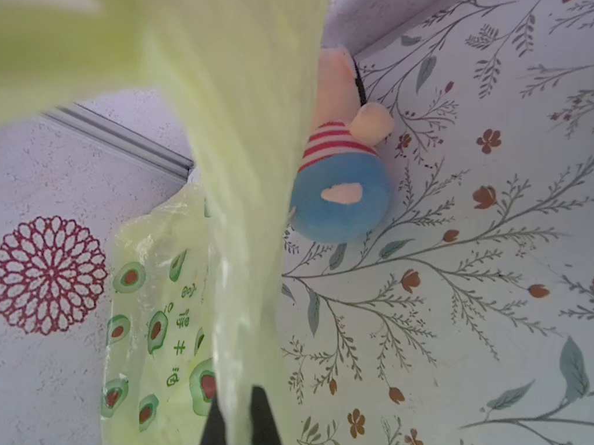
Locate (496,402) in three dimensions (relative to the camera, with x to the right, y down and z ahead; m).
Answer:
(0.110, 0.094, 0.251)

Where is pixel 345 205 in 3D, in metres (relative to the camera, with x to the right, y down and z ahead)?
(0.033, -0.013, 0.294)

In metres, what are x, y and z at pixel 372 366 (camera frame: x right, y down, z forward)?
(0.054, 0.099, 0.315)

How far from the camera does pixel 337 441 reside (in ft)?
1.04

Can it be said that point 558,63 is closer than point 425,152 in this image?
Yes

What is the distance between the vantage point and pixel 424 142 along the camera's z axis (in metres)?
0.34

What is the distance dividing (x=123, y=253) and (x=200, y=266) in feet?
0.50

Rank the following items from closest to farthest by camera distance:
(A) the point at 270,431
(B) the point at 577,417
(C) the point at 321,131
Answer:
(A) the point at 270,431, (B) the point at 577,417, (C) the point at 321,131

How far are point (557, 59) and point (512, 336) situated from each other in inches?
6.77

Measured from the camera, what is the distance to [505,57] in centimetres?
30.8

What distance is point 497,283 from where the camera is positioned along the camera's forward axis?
0.27 meters

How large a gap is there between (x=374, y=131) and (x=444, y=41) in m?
0.12

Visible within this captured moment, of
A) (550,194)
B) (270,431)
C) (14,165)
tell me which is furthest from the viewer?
(14,165)

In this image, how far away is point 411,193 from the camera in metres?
0.33

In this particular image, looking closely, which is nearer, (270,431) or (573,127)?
(270,431)

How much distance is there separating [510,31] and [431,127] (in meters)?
0.08

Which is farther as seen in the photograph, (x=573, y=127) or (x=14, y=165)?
(x=14, y=165)

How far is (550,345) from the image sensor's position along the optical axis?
24.1 centimetres

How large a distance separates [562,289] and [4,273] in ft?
2.11

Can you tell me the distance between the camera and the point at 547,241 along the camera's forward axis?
256 mm

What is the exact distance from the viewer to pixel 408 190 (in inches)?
13.22

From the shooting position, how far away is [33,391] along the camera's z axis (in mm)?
536

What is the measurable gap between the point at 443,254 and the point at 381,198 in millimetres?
56
